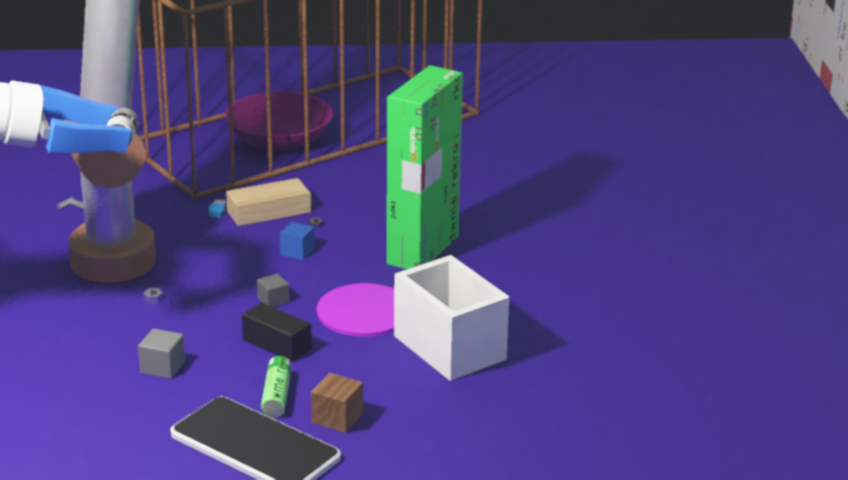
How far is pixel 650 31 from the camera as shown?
13.473 feet

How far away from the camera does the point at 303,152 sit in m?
2.003

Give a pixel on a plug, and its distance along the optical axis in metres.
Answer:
[217, 208], 1.861 metres

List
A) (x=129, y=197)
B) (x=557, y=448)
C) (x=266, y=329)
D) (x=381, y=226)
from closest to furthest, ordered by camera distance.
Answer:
(x=557, y=448) → (x=266, y=329) → (x=129, y=197) → (x=381, y=226)

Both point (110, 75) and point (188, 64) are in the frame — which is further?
point (188, 64)

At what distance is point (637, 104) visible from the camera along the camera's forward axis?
7.000 feet

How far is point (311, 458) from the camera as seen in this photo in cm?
146.8

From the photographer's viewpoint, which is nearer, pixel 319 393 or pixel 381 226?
pixel 319 393

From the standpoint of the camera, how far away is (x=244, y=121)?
204.0cm

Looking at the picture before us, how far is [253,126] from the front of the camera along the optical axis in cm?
204.4

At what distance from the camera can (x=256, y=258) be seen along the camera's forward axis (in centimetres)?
178.4

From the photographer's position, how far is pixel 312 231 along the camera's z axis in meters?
1.789

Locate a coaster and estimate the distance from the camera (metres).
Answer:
[358,310], 1.688 metres

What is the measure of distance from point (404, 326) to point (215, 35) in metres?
2.522

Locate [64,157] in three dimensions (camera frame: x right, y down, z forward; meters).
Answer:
(-0.415, -0.095, 1.982)

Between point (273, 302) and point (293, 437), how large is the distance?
0.760 ft

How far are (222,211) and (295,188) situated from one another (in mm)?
83

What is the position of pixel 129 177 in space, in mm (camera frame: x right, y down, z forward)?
(-290, -62, 1690)

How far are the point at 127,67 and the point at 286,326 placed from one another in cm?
29.5
